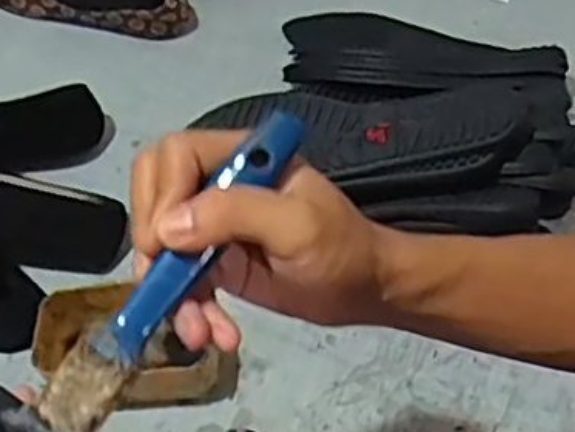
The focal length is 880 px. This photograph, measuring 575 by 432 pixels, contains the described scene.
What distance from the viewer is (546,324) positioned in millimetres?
396

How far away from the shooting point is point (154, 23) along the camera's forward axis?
866 millimetres

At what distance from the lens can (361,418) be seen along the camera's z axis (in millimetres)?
663

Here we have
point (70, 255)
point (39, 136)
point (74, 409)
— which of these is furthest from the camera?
point (39, 136)

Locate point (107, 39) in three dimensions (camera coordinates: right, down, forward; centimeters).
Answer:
(-17.8, -17.4, 87.9)

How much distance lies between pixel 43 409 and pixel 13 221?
0.410m

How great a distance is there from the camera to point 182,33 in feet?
2.880

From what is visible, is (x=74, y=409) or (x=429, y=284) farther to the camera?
(x=429, y=284)

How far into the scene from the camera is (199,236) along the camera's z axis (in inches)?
13.45

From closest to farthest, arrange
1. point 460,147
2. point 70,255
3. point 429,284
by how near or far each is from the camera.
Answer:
point 429,284
point 460,147
point 70,255

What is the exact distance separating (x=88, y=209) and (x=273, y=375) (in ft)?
0.651

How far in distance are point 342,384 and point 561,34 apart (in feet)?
1.328

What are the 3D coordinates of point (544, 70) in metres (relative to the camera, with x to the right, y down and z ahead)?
(0.225, -0.127, 0.755)

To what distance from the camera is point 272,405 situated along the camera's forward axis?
0.670m

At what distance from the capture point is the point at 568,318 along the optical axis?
0.396 meters

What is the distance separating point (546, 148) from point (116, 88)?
410mm

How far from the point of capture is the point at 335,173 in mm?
654

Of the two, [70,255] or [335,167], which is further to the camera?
[70,255]

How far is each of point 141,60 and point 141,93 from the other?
46 mm

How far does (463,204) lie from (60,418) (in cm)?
37.5

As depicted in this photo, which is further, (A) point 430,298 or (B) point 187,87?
(B) point 187,87

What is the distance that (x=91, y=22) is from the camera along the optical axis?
2.888ft

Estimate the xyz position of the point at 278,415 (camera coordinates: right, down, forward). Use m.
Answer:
(-0.007, 0.149, 0.664)
